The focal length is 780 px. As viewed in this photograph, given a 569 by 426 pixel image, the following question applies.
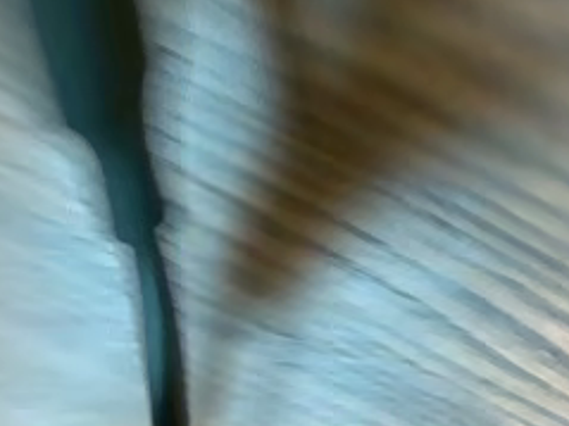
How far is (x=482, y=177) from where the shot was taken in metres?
0.081

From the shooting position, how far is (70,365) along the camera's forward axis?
112 mm

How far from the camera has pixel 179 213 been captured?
9.0cm

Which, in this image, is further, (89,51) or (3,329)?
(3,329)

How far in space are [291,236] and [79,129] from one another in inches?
1.06

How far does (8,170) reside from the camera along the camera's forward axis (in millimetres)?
91

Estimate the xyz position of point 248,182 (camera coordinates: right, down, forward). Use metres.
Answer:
(-0.004, -0.003, 0.086)

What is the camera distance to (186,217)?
90mm

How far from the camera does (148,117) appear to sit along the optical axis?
0.083 m

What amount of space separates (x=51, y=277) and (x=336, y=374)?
0.131 ft

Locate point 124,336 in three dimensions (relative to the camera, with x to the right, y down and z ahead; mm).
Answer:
(-22, 17, 106)

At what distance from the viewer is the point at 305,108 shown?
0.079 metres

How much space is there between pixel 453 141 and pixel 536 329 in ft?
0.088

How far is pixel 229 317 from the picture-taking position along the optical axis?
9.9 centimetres

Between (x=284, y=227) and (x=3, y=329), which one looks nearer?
(x=284, y=227)

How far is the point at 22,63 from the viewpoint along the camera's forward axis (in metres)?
0.081

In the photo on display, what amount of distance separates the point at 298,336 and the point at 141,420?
1.33 inches

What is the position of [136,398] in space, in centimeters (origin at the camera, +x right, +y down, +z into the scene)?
(-2.2, 2.8, 11.4)
